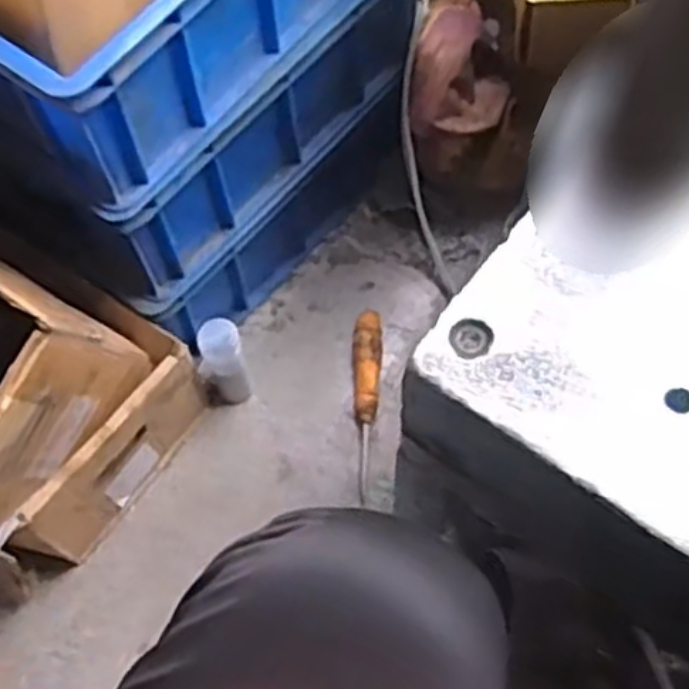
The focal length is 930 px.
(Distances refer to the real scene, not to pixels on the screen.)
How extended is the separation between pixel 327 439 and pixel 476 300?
46.5cm

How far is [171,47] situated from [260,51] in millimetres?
121

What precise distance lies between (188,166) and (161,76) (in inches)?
3.74

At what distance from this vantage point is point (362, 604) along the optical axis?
39.6 centimetres

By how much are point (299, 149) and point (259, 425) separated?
0.898 ft

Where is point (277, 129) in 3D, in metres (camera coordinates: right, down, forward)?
(-0.061, -0.194, 0.835)

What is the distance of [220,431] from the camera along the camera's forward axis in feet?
3.042

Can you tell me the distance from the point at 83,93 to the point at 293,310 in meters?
0.434

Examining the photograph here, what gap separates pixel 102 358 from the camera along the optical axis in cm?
76.3

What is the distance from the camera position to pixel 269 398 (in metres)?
0.948

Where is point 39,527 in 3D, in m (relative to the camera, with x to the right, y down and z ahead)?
(-0.258, 0.154, 0.783)

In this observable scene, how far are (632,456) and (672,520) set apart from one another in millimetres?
34

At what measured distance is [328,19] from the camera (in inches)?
31.19

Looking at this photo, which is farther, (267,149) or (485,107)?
(485,107)

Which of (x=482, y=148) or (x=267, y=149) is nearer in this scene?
(x=267, y=149)

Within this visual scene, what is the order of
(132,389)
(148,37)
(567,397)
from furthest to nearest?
(132,389) → (148,37) → (567,397)

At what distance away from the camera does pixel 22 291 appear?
710 millimetres

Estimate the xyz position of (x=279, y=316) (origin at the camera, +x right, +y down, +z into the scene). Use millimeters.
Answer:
(-70, -31, 990)

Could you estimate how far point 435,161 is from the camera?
987mm

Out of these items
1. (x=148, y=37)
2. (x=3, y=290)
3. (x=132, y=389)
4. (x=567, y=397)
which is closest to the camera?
(x=567, y=397)

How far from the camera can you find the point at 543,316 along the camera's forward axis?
47.5cm

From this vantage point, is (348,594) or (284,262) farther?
(284,262)

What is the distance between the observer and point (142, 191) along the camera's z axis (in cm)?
71.3
